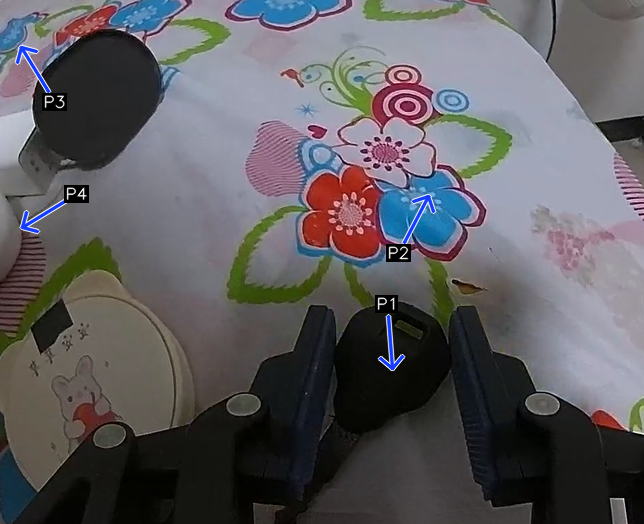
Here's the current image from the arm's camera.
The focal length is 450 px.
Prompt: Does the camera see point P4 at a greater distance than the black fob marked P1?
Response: Yes.

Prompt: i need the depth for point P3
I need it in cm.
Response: 28.7 centimeters, roughly.

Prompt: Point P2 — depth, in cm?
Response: Point P2 sits about 15.8 centimeters away.

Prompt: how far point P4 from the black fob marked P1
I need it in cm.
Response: Around 17.7 centimeters.

